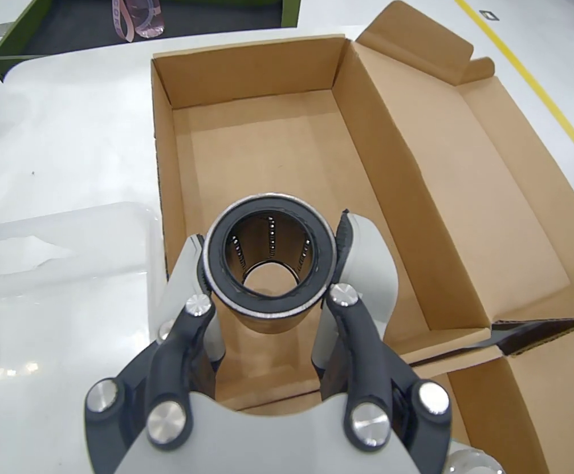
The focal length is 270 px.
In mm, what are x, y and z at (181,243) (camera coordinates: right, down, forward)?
(-91, 6, 231)

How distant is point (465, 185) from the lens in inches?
9.87

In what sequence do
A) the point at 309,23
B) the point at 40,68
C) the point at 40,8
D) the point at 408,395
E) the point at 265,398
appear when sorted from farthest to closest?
the point at 309,23 → the point at 40,8 → the point at 40,68 → the point at 265,398 → the point at 408,395

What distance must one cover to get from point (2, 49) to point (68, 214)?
737 mm

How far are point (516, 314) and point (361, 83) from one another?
257mm

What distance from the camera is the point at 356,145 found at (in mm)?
314

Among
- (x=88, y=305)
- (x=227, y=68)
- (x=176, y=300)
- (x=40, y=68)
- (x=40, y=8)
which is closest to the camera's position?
(x=176, y=300)

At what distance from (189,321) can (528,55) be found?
238.0 centimetres

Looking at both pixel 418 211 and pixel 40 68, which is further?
pixel 40 68

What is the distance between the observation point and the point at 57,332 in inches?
8.87

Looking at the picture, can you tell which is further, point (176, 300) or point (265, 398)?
point (265, 398)

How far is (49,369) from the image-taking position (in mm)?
214

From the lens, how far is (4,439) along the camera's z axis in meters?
0.191

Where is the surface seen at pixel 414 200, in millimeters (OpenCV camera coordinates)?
(112, -32, 240)

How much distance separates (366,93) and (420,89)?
82 mm

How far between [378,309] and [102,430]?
0.086 metres

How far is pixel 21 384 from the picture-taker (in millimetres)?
208

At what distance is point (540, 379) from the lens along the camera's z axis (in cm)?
18.3

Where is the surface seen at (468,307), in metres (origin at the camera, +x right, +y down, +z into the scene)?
(0.135, 0.053, 0.200)

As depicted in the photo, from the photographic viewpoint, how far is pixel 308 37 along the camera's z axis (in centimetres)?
28.6

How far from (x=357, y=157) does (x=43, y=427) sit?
1.261 ft

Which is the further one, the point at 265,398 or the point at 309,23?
the point at 309,23

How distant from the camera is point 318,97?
1.123 ft
